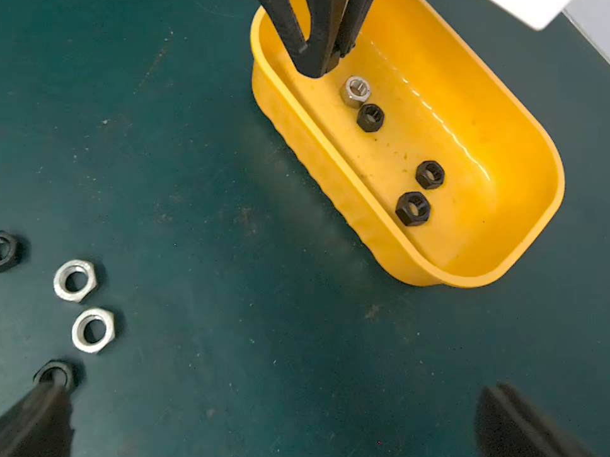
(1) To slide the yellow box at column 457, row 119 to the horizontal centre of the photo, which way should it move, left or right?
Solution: left
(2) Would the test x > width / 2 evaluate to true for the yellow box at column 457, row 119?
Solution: yes
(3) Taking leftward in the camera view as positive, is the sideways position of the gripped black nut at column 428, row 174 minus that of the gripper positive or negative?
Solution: negative
